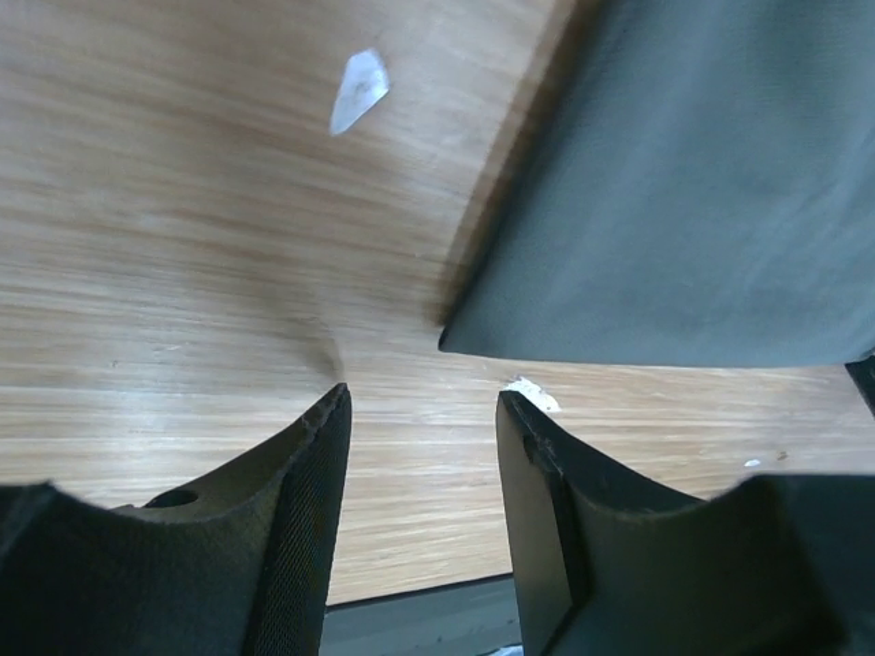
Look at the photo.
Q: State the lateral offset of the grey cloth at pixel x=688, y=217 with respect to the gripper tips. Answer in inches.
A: 2.9 in right
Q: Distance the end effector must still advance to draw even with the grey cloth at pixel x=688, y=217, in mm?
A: 40 mm
